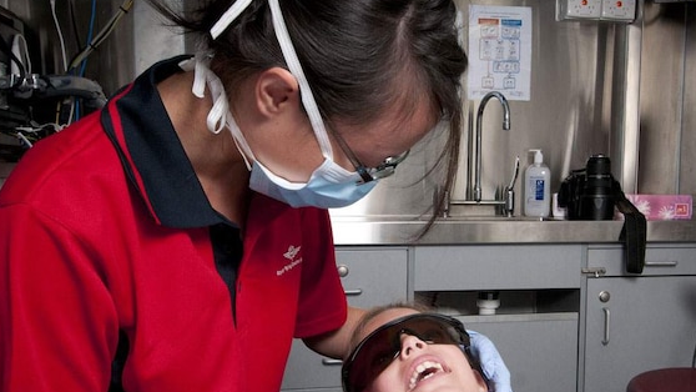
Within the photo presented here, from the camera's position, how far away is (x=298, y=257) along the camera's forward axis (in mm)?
1151

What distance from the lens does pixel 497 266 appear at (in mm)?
2139

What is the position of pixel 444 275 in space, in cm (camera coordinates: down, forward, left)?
(27, 212, -33)

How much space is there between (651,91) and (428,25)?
2.26 m

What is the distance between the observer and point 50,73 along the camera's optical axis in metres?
2.61

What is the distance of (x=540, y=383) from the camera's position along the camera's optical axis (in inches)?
84.7

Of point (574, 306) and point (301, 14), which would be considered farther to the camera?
point (574, 306)

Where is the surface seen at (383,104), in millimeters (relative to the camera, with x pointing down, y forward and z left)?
(-121, 844, -48)

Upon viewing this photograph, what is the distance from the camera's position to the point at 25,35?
2395 mm

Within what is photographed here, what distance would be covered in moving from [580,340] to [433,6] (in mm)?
1674

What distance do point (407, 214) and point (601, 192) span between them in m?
0.82

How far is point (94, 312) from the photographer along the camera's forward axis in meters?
0.81

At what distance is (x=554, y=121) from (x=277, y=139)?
212 centimetres

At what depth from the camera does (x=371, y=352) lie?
1.17 m

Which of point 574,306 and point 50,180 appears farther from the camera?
point 574,306

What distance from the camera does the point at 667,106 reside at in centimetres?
269

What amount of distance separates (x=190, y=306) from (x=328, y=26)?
1.40ft

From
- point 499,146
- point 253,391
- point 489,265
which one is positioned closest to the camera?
point 253,391

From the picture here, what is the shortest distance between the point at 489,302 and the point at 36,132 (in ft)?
5.36

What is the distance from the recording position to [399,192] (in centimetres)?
273

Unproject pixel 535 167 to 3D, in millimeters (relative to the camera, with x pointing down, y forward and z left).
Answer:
(-116, 2553, -772)

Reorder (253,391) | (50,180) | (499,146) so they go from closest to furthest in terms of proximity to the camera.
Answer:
1. (50,180)
2. (253,391)
3. (499,146)

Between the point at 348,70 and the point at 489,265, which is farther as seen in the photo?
the point at 489,265
